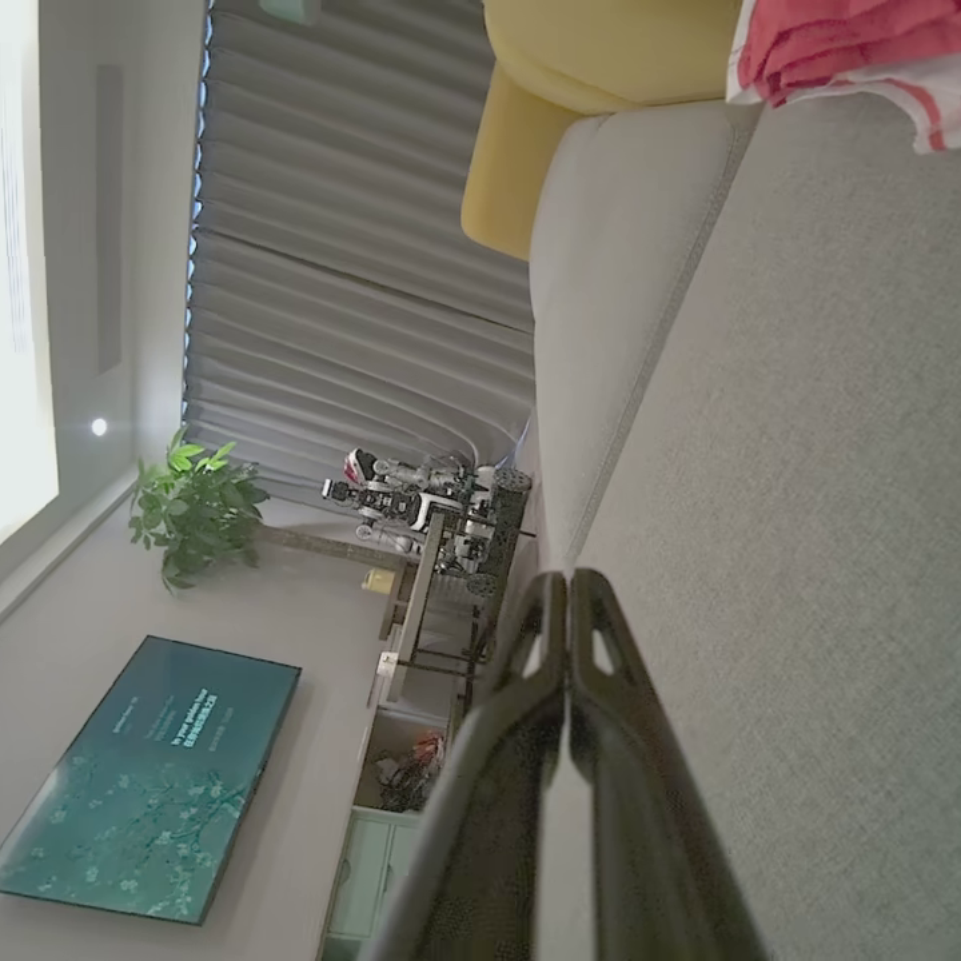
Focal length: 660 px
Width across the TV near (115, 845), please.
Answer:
Roughly 75 centimeters.
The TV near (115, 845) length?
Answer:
Roughly 118 centimeters.
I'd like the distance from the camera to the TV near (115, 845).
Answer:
Roughly 235 centimeters.
